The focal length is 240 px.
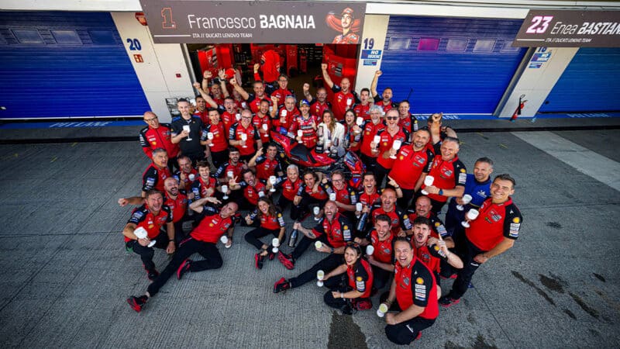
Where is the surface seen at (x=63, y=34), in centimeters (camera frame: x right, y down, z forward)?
(-724, -410, 706)

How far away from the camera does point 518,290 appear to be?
12.8 feet

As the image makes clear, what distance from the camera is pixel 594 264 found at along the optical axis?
430 centimetres

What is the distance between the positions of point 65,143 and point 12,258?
4.59 meters

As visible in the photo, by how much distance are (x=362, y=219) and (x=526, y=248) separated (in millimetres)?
3320

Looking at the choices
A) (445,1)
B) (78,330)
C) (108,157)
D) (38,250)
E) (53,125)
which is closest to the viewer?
(78,330)

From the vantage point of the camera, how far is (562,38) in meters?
6.09

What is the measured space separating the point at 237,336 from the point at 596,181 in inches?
368

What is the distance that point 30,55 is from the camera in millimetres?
7324

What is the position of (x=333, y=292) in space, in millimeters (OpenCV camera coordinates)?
(352, 1759, 3584)

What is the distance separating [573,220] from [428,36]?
20.9 ft

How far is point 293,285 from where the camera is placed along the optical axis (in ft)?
12.6

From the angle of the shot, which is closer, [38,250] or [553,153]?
[38,250]

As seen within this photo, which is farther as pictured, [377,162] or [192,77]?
[192,77]

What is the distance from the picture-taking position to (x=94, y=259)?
13.9ft

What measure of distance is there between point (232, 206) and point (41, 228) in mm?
3955

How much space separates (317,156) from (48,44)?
8.86 m

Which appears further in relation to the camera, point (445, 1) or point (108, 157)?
point (108, 157)

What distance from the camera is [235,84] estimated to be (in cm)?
614

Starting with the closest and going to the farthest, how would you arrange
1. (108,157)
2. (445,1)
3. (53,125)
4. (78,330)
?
(78,330), (445,1), (108,157), (53,125)

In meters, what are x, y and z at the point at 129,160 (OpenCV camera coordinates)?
(-5.07, -0.40, 6.75)

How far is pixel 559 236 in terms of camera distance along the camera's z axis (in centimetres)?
480

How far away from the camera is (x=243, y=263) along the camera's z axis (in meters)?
4.27
